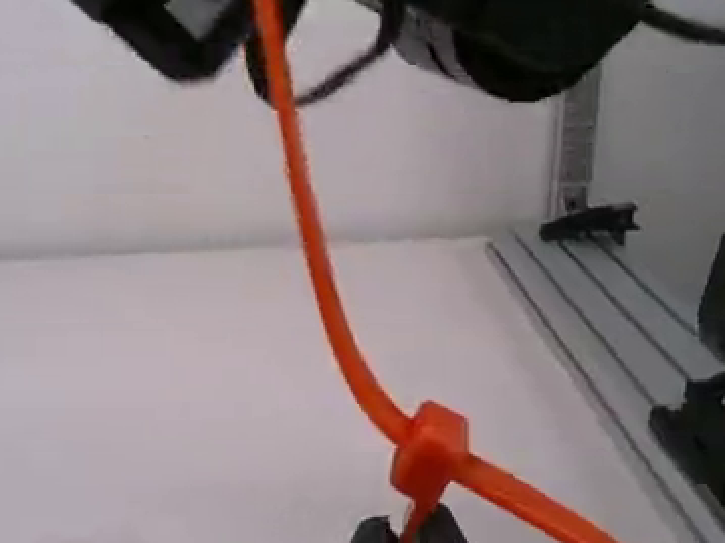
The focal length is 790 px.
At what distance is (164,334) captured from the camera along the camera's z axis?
2.385ft

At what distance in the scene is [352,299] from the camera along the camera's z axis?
0.788 m

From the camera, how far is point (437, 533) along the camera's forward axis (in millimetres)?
84

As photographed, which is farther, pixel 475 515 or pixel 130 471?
pixel 130 471

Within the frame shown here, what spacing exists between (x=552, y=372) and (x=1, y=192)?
2.065 ft

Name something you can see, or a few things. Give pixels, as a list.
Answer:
- strap (312,237)

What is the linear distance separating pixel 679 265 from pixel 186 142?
1.951ft

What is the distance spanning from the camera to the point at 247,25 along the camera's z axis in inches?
6.31

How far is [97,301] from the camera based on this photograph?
0.797m

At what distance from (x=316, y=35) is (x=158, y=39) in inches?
28.38

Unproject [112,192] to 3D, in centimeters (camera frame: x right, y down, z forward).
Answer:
(-28.0, -8.9, 89.8)

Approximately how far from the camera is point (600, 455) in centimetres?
54.2

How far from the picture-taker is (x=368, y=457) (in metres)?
0.549

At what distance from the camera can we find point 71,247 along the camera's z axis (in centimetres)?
91.8

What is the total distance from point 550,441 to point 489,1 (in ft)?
1.310

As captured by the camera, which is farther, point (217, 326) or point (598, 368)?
point (217, 326)

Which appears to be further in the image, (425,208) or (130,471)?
(425,208)

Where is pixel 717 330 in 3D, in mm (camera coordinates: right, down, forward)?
(181, 30, 392)
